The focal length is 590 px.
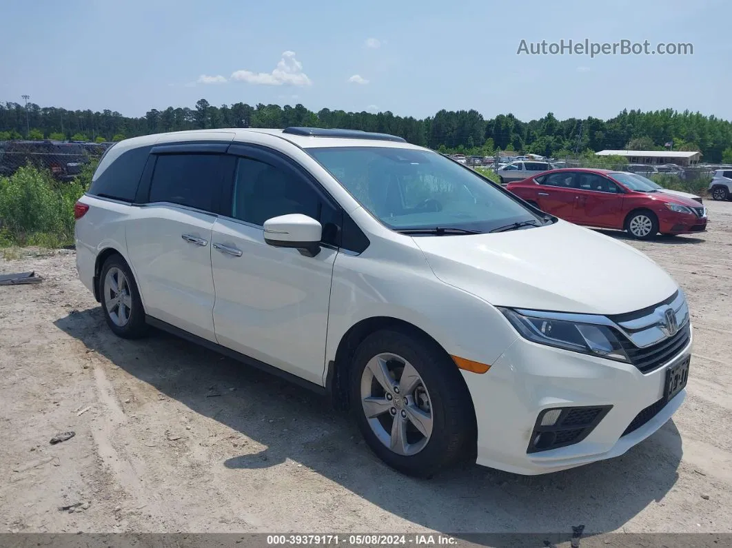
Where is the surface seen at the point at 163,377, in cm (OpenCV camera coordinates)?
(-158, 80, 457)

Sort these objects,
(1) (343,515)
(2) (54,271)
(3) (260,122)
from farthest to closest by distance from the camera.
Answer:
(3) (260,122) → (2) (54,271) → (1) (343,515)

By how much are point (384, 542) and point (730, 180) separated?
29.8 m

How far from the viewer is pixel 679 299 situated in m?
3.43

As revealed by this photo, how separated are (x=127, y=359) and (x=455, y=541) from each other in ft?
10.9

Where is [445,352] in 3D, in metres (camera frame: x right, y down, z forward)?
(0.40, 0.39, 2.92)

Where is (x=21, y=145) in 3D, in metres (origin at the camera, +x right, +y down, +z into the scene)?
(-11.70, -4.35, 19.95)

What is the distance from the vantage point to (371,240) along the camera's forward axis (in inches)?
128

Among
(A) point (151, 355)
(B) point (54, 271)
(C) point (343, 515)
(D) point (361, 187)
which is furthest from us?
(B) point (54, 271)

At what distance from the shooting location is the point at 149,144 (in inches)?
201

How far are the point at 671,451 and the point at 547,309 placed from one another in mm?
1544

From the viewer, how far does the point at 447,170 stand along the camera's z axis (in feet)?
14.4

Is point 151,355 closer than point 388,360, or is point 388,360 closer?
point 388,360

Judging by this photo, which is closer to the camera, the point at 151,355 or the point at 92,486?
the point at 92,486

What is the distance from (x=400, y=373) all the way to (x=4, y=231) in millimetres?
11023

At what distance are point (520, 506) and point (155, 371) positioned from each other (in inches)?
119

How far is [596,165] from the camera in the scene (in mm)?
36562

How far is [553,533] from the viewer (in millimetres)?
2764

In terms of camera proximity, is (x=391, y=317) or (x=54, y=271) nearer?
(x=391, y=317)

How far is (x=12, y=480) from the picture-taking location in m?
3.16

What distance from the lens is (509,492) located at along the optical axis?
311 centimetres

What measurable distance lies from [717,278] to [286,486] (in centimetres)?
778

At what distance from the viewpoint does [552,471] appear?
9.25ft
